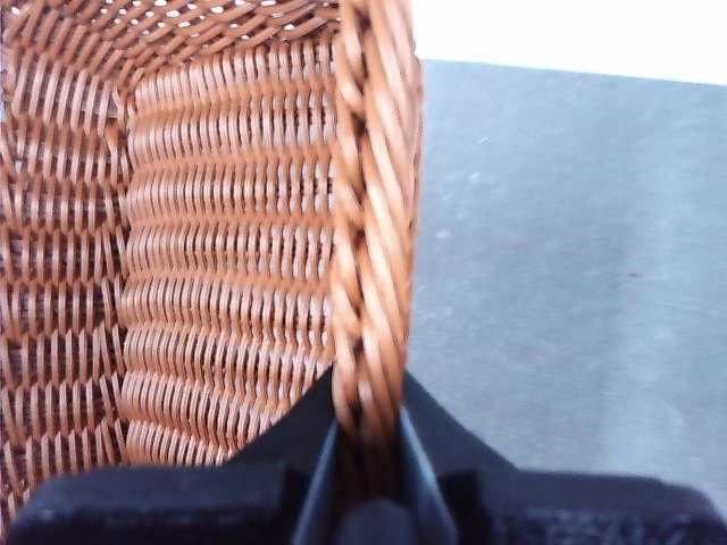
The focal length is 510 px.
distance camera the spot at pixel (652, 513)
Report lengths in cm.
5.4 cm.
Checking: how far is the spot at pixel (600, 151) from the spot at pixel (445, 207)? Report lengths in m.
0.183 m.
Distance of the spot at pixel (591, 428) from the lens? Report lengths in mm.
420 mm.
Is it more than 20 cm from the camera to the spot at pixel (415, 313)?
Yep.
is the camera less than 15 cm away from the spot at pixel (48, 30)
Nope.
